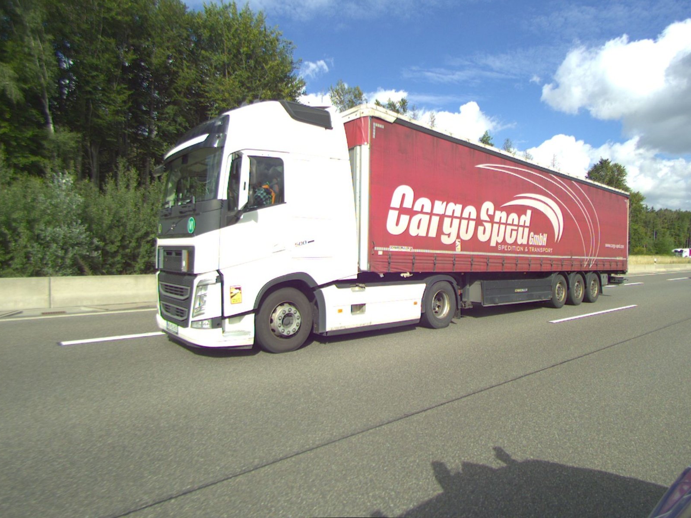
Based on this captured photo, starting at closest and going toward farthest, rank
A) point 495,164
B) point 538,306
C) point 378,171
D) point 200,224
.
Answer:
1. point 200,224
2. point 378,171
3. point 495,164
4. point 538,306

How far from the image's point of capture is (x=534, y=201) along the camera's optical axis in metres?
11.3

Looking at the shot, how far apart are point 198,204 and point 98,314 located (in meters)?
4.81

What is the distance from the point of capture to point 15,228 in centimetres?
2408

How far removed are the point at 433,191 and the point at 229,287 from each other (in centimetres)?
450

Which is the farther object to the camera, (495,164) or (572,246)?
(572,246)

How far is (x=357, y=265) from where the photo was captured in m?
7.47

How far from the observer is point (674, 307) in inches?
495

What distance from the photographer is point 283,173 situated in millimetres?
6166

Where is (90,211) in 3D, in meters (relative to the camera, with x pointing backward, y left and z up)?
(-26.17, 15.30, 2.73)

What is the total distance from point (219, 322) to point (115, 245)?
2270 cm

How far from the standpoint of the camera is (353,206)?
291 inches

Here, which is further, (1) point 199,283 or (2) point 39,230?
(2) point 39,230

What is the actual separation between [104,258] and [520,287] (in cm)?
2451

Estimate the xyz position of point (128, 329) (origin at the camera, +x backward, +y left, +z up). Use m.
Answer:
(-8.37, 4.17, -1.30)

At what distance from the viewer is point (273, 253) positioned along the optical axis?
642 centimetres

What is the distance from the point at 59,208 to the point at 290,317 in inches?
871

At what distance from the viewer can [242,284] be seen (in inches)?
244

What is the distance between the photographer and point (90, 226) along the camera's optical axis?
2606 centimetres

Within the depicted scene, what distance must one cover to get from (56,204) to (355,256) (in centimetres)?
2177

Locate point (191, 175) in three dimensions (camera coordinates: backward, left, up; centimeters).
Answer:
(-750, 266, 140)

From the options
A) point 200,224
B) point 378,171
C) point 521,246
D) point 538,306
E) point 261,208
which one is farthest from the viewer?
point 538,306

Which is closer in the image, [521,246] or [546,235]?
[521,246]
